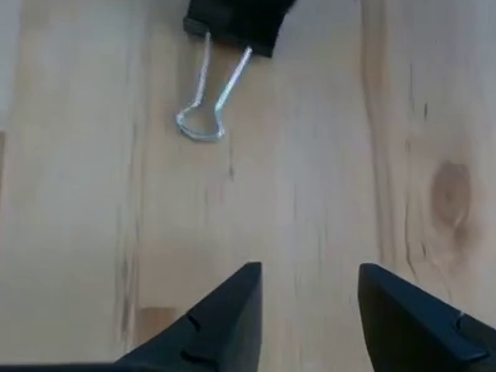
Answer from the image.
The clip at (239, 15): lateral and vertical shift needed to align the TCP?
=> The alignment correction needed for the clip at (239, 15) in the gripper's frame is 2.4 cm left and 6.9 cm up.
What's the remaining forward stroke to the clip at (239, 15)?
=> The along-axis distance from the fingertips to the clip at (239, 15) works out to 5.8 cm.
